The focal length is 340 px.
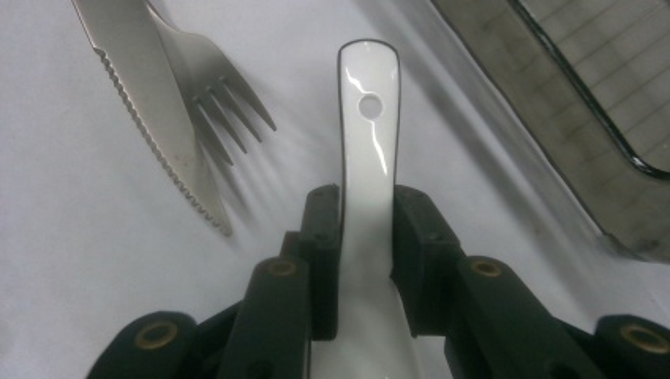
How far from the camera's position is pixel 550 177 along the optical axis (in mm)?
125

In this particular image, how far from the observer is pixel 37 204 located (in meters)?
0.121

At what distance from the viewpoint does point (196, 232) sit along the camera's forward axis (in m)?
0.122

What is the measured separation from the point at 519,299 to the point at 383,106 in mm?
55

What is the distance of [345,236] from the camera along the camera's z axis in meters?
0.092

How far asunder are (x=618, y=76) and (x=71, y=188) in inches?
8.03

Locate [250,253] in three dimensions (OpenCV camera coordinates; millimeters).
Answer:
(-29, 22, 122)

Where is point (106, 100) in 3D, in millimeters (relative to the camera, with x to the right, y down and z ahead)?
(-82, -33, 124)

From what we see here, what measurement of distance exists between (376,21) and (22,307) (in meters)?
0.163

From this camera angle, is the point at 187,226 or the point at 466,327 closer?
the point at 466,327

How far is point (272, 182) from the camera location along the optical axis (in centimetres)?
12.3

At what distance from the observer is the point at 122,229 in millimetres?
121

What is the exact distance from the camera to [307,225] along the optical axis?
3.20 inches

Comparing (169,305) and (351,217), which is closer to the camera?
(351,217)

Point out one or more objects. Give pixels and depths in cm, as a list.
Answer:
- fork (217, 98): 12.0 cm
- white spoon (367, 135): 9.2 cm

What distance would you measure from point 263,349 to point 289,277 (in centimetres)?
1.8

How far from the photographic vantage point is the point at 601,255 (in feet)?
0.407

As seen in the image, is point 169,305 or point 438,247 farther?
point 169,305
